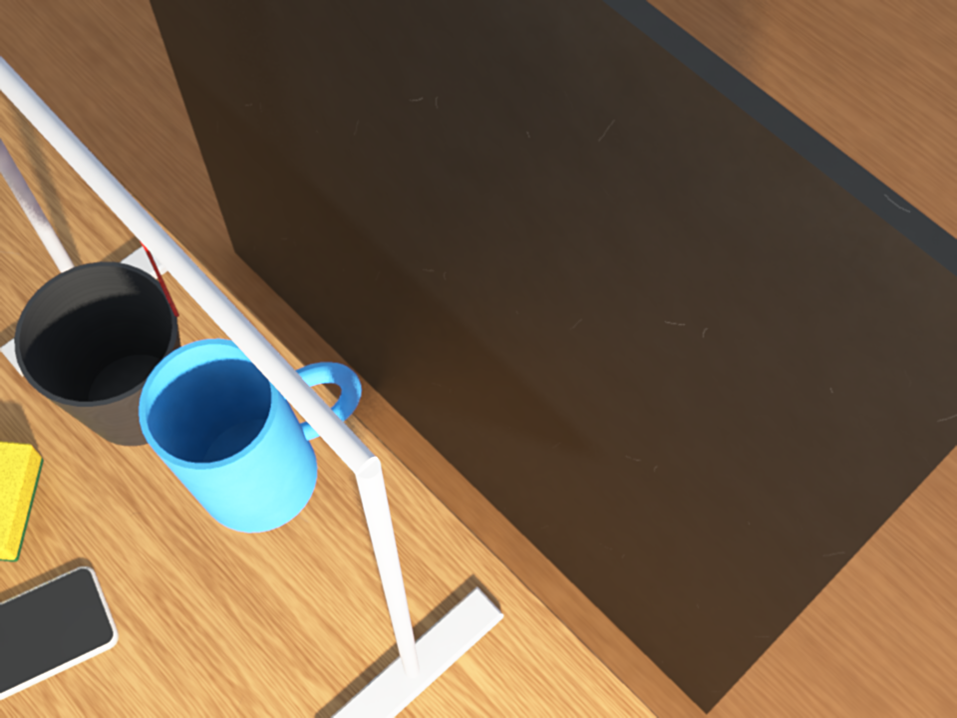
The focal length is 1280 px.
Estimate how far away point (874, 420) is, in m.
0.901
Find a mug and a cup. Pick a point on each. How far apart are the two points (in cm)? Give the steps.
Mug: at (222, 419), depth: about 69.1 cm
Cup: at (97, 344), depth: about 79.5 cm
Offset across the image: about 10.7 cm
Depth offset = 79.5 - 69.1 = 10.4 cm
Distance = sqrt(offset across the image^2 + depth offset^2) = sqrt(10.7^2 + 10.4^2) = 14.9 cm
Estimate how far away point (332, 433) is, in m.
0.572
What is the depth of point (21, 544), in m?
1.017
